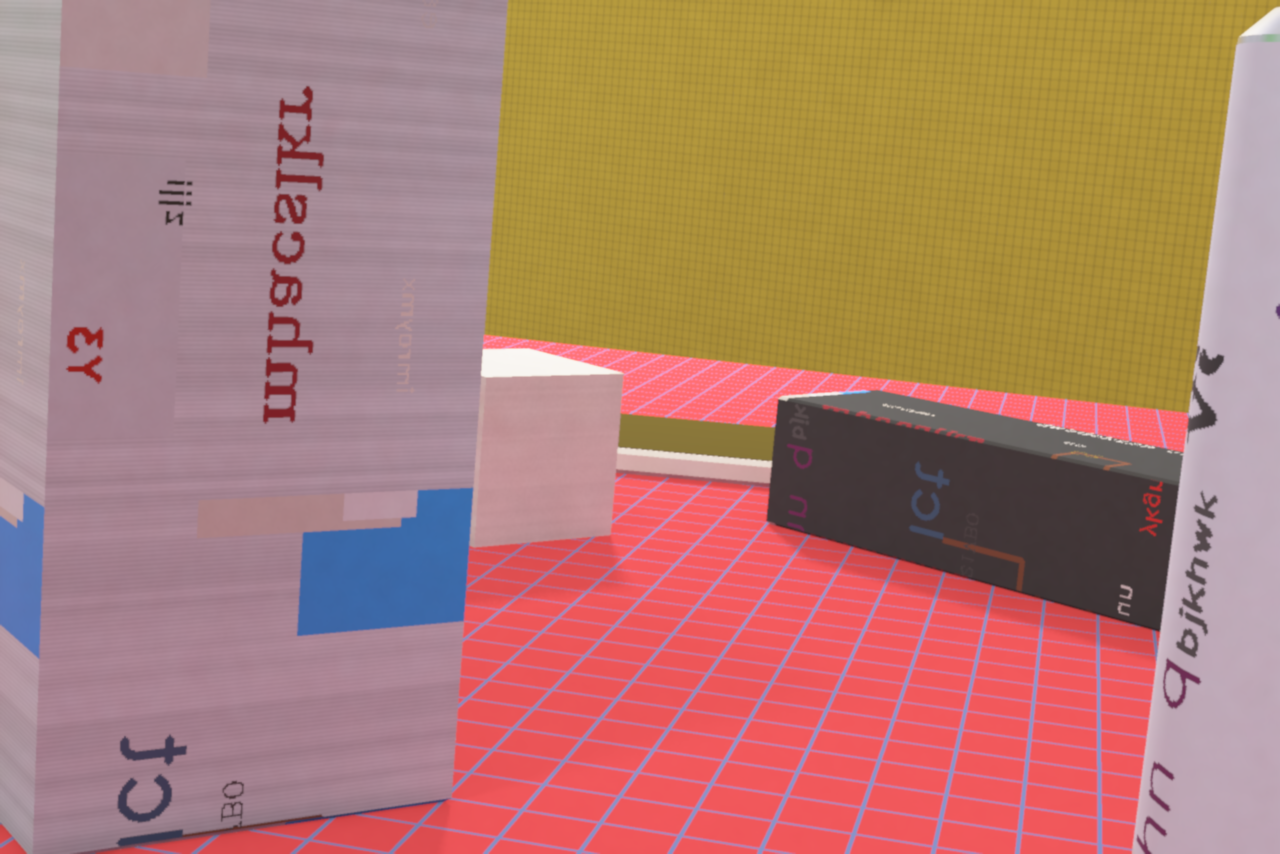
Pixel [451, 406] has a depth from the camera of 31 cm.
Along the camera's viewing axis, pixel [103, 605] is 28 cm out.
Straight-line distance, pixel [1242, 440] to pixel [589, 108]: 435 cm.
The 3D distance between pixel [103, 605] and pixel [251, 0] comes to 9 cm.
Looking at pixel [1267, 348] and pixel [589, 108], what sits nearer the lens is pixel [1267, 348].
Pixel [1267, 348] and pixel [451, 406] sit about 12 cm from each other.
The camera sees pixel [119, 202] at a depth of 27 cm.
